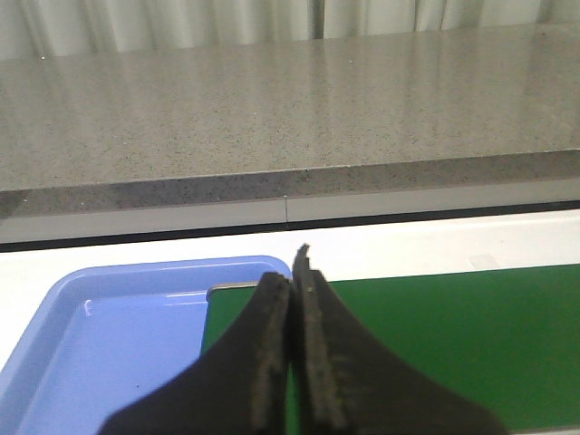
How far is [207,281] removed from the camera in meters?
0.512

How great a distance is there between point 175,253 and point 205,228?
54mm

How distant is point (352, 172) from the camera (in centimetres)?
56.2

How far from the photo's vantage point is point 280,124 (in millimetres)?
675

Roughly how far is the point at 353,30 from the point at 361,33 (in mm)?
20

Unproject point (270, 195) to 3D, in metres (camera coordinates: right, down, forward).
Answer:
(-0.026, -0.003, 0.576)

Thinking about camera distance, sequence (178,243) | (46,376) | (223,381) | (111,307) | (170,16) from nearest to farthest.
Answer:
(223,381)
(46,376)
(111,307)
(178,243)
(170,16)

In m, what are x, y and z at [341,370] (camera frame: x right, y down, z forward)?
(0.008, 0.027, 0.069)

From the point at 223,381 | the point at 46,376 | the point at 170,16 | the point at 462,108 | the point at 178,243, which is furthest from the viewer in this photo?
the point at 170,16

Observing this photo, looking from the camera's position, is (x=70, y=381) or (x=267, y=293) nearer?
(x=267, y=293)

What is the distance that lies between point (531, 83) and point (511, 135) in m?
0.214

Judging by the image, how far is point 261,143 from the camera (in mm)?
624

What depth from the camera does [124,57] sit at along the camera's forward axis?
1044mm

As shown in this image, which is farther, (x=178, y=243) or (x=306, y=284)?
(x=178, y=243)

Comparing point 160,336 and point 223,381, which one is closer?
point 223,381

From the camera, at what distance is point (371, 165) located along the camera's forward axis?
557 mm

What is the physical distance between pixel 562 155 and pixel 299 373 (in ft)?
1.920

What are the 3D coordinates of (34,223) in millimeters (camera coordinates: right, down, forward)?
(-335, 34, 587)

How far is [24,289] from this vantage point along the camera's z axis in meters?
0.538

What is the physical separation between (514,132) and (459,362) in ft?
1.242

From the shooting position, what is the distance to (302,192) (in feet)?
1.892

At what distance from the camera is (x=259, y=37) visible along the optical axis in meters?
1.070

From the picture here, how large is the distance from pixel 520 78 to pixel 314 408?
33.09 inches
